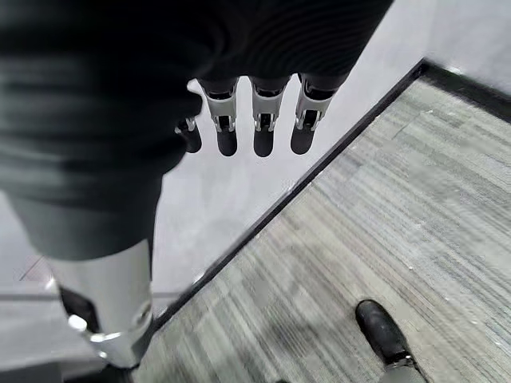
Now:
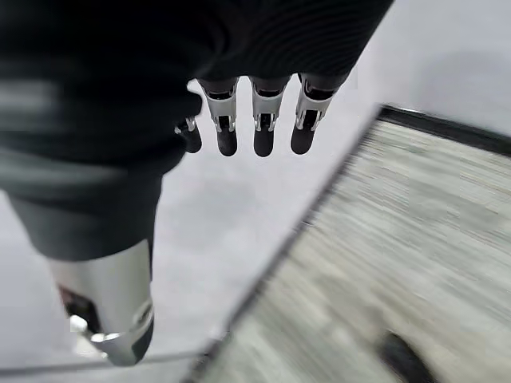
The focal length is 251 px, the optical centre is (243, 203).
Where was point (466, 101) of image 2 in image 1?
out of view
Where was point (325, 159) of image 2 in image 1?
[344, 112]
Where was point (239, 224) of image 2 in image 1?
[236, 172]
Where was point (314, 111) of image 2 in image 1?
on the gripper
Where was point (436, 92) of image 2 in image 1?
[487, 50]
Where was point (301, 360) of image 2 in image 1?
[279, 313]
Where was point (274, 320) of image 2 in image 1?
[258, 273]
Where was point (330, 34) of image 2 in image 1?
on the gripper
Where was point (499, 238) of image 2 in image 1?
[508, 225]
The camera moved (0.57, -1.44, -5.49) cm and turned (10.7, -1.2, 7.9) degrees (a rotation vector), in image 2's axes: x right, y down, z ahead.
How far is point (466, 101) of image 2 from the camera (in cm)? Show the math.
Match in image 1: out of view, so can't triangulate
Depth ≈ 55.3 cm
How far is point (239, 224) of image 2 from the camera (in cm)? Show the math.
Match in image 1: (236, 172)
Lens distortion: small
Without the rotation = (236, 172) rotated by (-10.7, 1.2, -7.9) degrees = (240, 220)
Disparity in y = 220 − 224 = -4 px, too small to triangulate
Depth ≈ 57.2 cm
